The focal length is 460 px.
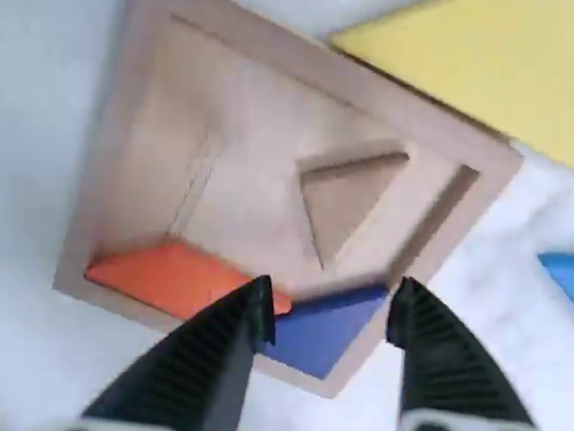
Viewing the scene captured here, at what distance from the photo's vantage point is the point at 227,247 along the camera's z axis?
173 millimetres

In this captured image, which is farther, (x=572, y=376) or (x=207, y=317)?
(x=572, y=376)

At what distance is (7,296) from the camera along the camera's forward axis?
0.625 ft

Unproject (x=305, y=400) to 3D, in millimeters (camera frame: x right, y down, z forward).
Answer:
(8, 84, 210)

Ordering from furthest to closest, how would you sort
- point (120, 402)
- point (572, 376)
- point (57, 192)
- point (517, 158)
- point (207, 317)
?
point (572, 376) → point (57, 192) → point (517, 158) → point (207, 317) → point (120, 402)

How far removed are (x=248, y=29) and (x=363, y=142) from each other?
49mm

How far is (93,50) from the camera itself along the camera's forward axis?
0.143 metres

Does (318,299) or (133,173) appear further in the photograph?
(318,299)

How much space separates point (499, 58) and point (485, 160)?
1.23 inches

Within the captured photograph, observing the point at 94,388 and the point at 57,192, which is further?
the point at 94,388

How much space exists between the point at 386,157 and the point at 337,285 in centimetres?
5.5

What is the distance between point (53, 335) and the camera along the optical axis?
199mm

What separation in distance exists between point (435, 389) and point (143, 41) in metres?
0.122

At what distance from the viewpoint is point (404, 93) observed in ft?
0.454

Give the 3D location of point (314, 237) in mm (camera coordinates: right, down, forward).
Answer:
(10, 8, 170)

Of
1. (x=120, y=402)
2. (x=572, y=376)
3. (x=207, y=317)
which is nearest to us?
(x=120, y=402)

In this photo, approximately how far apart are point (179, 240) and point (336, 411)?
11.0 cm

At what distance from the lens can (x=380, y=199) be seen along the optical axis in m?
0.161

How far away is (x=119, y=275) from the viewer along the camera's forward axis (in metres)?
0.176

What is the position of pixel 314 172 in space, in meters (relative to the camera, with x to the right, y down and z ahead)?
(0.009, -0.015, 0.157)

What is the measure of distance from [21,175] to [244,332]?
107 millimetres

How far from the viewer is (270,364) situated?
0.623 ft

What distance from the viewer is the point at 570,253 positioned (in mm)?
169
